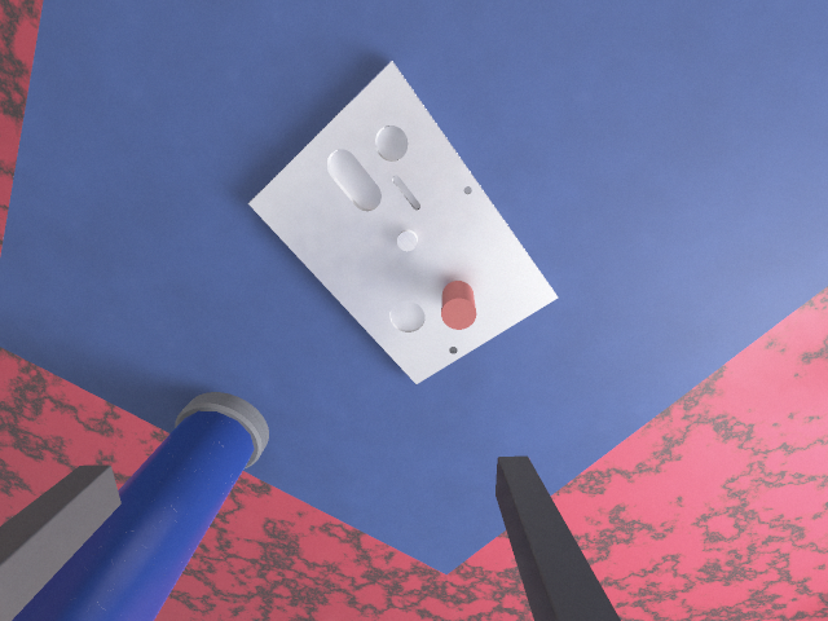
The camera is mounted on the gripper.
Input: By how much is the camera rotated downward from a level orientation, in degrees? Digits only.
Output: 64
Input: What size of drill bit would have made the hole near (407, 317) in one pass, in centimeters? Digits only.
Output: 2.9
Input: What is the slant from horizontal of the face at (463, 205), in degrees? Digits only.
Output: 0
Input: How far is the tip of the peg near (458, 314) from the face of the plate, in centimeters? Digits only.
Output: 3.5
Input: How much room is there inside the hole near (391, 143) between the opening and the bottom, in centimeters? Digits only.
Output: 0.9
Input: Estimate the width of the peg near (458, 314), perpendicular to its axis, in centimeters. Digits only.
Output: 2.5
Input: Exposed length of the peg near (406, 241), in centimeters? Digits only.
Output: 0.6
